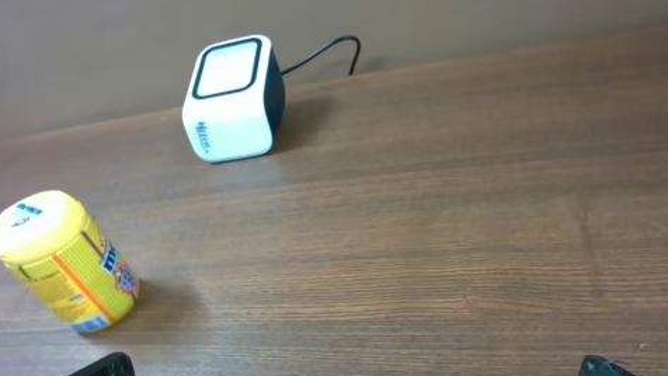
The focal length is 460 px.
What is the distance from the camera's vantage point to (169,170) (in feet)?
1.668

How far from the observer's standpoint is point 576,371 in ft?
0.699

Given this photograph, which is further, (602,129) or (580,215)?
(602,129)

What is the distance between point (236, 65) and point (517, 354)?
0.390 meters

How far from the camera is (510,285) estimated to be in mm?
264

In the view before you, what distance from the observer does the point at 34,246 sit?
0.282m

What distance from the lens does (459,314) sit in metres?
0.258

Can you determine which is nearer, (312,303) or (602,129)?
(312,303)

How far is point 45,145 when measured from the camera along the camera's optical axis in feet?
2.240

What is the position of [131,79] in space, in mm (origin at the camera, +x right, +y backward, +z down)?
(-290, -672, -155)

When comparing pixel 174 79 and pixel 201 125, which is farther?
pixel 174 79

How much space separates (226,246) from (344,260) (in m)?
0.107

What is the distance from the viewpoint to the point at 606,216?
288 millimetres

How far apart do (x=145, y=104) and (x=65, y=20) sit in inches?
5.59

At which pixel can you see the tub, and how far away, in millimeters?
[63,264], 292 millimeters

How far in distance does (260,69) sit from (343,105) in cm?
10.4

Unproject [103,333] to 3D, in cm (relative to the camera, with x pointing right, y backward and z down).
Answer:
(-16.4, -32.7, 10.4)

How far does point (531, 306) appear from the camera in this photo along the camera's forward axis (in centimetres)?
24.9
